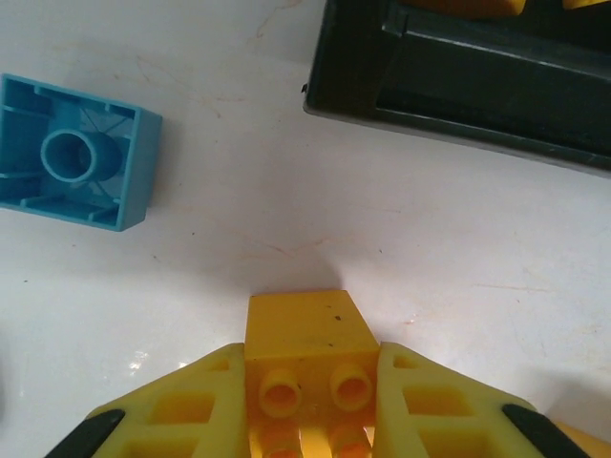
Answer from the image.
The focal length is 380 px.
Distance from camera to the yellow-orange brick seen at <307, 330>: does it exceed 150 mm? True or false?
False
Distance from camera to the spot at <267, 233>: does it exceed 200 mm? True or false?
False
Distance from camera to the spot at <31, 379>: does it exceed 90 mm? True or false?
True
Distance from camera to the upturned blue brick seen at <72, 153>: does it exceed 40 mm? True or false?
True
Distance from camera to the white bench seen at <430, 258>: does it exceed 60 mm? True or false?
True
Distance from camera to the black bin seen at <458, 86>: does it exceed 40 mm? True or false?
True
